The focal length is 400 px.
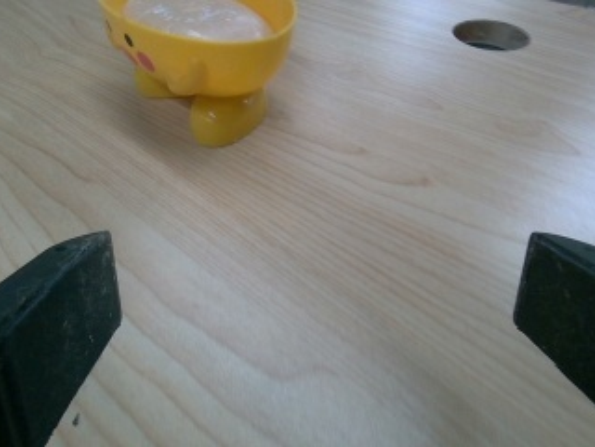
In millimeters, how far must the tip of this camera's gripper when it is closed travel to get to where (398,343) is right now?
42

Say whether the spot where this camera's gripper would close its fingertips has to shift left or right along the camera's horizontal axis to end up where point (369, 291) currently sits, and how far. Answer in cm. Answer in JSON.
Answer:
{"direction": "right", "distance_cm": 2.0}

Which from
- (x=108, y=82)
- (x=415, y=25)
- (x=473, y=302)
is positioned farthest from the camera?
(x=415, y=25)

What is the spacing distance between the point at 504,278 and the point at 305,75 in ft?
0.52

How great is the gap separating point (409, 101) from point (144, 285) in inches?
6.44

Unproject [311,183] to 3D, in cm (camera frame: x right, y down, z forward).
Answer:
(0.6, -1.7, 17.6)

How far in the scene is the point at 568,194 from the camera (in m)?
0.17

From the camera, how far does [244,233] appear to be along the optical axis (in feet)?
0.52

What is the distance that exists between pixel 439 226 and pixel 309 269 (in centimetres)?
5.5

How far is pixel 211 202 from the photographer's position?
0.17 m

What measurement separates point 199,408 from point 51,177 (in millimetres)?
133

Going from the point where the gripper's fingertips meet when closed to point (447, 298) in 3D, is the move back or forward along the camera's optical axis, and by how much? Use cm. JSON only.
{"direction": "forward", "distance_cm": 2.5}

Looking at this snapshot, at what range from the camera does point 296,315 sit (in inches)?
5.27

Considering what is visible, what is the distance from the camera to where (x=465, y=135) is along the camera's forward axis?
7.80 inches

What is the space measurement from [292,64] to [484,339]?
0.19m

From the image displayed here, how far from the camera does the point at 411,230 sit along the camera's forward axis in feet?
0.52

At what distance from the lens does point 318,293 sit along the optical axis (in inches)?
5.49

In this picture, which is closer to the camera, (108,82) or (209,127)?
(209,127)

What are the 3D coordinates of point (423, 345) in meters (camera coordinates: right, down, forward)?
(0.039, 0.038, 0.127)

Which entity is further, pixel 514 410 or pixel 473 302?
pixel 473 302

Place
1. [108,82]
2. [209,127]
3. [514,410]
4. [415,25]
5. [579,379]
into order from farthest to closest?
[415,25]
[108,82]
[209,127]
[514,410]
[579,379]

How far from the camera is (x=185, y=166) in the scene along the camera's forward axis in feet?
0.61

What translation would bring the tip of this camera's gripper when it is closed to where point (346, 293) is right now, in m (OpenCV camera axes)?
(0.012, 0.015, 0.027)

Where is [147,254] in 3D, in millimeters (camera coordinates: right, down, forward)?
(-57, 12, 152)

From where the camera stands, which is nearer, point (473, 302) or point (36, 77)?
point (473, 302)

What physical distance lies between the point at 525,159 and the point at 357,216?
0.09 metres

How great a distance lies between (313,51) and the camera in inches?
10.28
